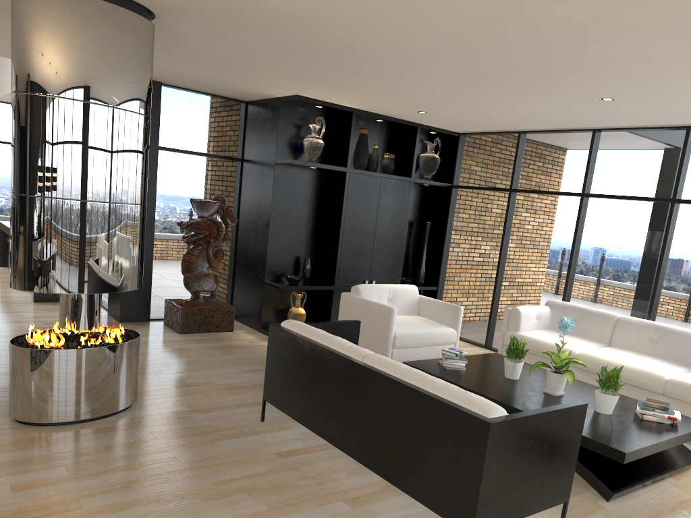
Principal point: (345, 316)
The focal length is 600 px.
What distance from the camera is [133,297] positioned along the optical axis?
696cm

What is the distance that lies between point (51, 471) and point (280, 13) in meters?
3.00

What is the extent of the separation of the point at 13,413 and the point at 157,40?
2.99 m

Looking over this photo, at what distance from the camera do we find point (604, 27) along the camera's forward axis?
10.6 ft

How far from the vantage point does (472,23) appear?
3.40 m

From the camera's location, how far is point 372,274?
7.62m

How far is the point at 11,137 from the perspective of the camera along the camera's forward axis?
3.60m

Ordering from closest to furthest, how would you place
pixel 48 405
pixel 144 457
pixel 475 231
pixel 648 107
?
pixel 144 457
pixel 48 405
pixel 648 107
pixel 475 231

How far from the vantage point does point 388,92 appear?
5755mm

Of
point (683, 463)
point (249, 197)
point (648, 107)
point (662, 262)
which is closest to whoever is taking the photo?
point (683, 463)

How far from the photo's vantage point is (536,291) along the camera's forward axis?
7168mm

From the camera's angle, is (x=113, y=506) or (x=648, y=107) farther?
(x=648, y=107)

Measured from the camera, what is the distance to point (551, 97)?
5.13 m

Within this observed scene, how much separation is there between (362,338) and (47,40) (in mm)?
3583

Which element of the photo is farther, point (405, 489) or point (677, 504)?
point (677, 504)

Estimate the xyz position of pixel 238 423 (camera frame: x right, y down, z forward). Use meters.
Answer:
(-0.78, 0.78, 4.32)

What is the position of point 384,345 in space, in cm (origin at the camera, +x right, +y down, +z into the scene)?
(37, 28, 562)

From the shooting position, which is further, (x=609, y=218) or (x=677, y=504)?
(x=609, y=218)

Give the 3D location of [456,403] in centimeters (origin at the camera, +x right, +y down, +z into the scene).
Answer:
(55, 43, 294)

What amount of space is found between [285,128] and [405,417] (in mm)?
4652

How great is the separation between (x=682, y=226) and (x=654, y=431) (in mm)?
2672

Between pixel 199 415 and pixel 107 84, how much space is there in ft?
7.58

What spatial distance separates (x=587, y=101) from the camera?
5.14 m
